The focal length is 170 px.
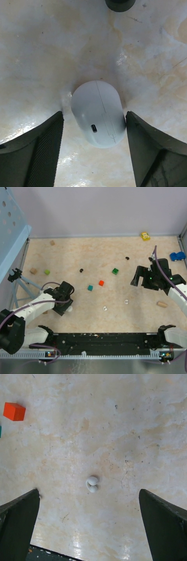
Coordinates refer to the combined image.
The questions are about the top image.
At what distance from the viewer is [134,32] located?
0.12 meters

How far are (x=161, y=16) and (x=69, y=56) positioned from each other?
2.84 inches

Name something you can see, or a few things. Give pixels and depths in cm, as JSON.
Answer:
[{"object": "charging case", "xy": [98, 113], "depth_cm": 12.7}]

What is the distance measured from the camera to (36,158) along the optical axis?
78 millimetres

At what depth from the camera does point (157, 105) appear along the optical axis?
0.16m

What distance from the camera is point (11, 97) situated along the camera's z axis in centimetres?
14.0

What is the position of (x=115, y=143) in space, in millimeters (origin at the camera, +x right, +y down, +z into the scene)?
(18, 42, 141)

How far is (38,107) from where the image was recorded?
148 mm

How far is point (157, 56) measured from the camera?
0.13 m

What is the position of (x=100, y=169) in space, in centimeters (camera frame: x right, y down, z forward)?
(0.9, 9.3, 20.5)

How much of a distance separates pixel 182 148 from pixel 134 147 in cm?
4.9

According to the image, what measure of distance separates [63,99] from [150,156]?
86mm

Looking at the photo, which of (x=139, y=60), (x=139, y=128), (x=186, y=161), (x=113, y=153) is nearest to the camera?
(x=186, y=161)

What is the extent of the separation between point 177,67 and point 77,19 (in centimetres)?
9.1

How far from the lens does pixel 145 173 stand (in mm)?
92

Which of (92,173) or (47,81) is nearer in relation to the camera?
(47,81)

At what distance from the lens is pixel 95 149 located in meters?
0.18

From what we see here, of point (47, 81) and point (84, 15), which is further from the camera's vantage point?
point (47, 81)
